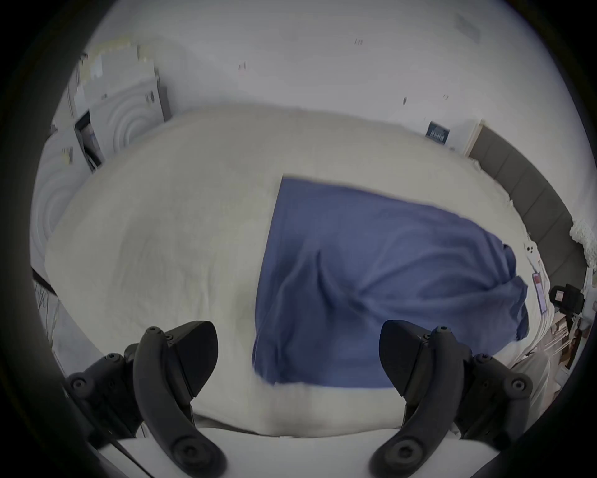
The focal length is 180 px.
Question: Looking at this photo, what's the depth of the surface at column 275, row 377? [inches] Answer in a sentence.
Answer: The camera sees the surface at column 275, row 377 at a depth of 6.1in.

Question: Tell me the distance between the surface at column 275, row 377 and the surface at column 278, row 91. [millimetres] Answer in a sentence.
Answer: The Euclidean distance from the surface at column 275, row 377 to the surface at column 278, row 91 measures 1226mm.

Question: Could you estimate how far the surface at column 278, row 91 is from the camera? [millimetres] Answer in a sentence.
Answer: Measured from the camera, the surface at column 278, row 91 is 803mm away.

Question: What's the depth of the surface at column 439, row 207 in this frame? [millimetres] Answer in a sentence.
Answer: The estimated depth of the surface at column 439, row 207 from the camera is 349mm.

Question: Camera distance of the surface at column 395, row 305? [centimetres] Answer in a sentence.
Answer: From the lens, the surface at column 395, row 305 is about 21.0cm away.

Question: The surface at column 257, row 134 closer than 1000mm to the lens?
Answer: yes

